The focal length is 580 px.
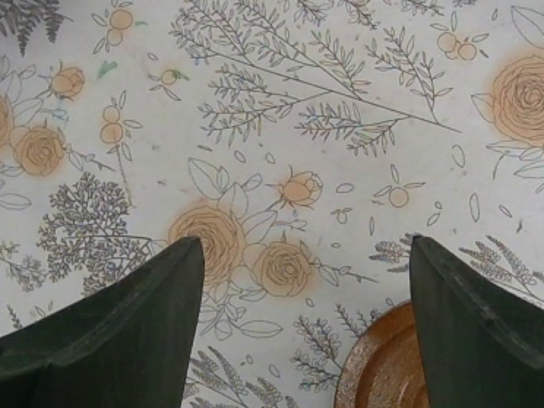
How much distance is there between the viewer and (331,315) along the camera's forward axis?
27.1cm

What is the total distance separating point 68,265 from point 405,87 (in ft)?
0.636

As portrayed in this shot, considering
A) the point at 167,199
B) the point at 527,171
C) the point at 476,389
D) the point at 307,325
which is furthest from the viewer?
the point at 167,199

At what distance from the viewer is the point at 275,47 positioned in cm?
28.4

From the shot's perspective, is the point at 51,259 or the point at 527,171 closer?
the point at 527,171

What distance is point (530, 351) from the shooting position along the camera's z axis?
2.96 inches

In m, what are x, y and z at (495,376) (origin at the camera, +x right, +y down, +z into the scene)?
(0.032, 0.024, 0.080)

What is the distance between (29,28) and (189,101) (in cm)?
10.4

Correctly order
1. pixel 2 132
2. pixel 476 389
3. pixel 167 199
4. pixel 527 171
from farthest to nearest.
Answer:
pixel 2 132, pixel 167 199, pixel 527 171, pixel 476 389

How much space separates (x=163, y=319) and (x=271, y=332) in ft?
0.563

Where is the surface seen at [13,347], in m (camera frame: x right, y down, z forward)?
(-0.035, 0.020, 0.082)

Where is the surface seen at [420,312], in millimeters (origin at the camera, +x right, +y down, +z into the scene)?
(35, 26, 136)

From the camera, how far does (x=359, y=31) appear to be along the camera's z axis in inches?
10.79

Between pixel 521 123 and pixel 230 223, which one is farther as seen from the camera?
pixel 230 223

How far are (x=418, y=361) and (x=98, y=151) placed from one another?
19.0cm

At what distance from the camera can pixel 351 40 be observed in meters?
0.275

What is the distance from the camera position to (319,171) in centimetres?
27.6

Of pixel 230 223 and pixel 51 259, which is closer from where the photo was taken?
pixel 230 223

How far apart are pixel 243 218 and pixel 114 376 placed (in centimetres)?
19.8

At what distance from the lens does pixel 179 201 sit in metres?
0.293

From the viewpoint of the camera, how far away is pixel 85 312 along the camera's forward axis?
0.098 meters

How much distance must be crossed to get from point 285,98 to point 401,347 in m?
0.129

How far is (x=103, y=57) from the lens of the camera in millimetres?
307
